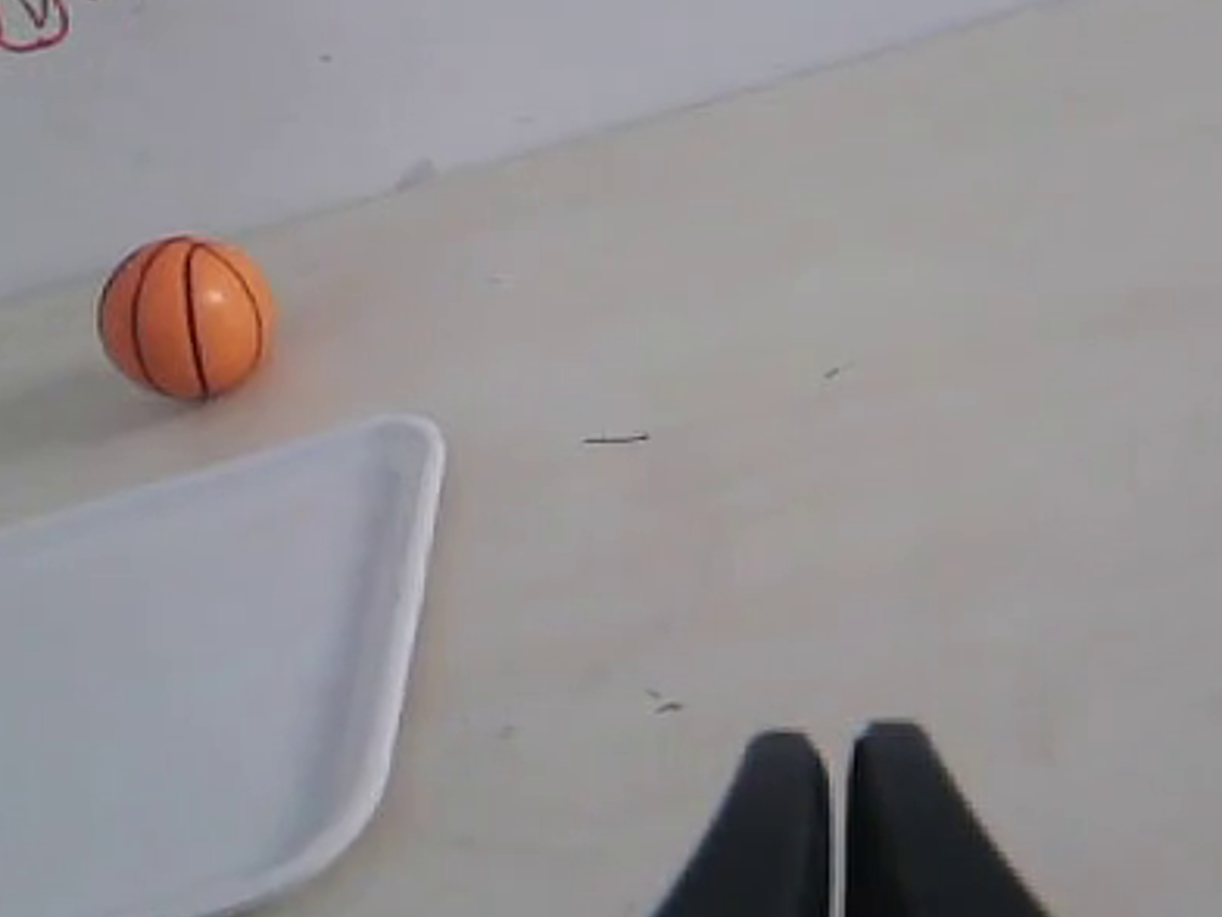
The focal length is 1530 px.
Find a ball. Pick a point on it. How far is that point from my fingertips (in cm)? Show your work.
Where the fingertips would meet: at (827, 840), depth ≈ 12.0 cm
Ball: at (185, 316), depth ≈ 54.3 cm
Forward = object depth - fingertip depth = 54.3 - 12.0 = 42.3 cm
Right of the fingertips ≈ -22.7 cm
Down from the fingertips ≈ -7.3 cm
Straight-line distance = √(forward² + right² + down²) = √(42.3² + (-22.7)² + (-7.3)²) = 48.6 cm
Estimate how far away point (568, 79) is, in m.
0.665
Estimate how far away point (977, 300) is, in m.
0.489
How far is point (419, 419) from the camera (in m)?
0.506
